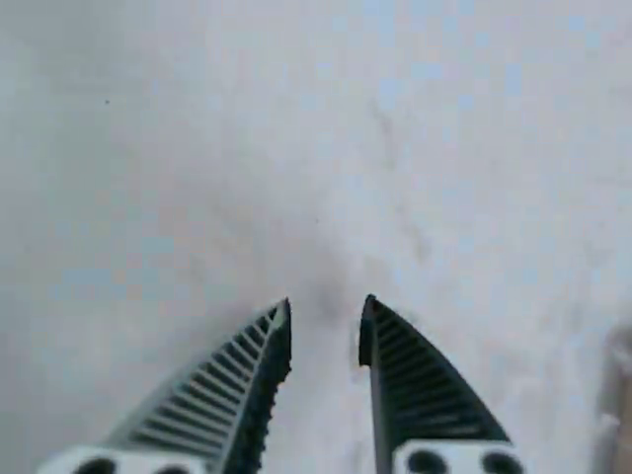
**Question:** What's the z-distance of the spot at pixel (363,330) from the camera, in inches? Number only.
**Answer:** 4.6

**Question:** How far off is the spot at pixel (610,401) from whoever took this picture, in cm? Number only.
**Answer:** 13.4

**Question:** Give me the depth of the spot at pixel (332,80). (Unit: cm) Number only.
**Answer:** 13.1

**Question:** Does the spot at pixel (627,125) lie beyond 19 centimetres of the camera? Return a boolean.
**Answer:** false

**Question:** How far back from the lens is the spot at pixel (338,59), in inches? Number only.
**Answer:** 5.1

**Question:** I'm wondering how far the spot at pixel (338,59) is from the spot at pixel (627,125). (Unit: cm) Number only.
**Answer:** 8.5

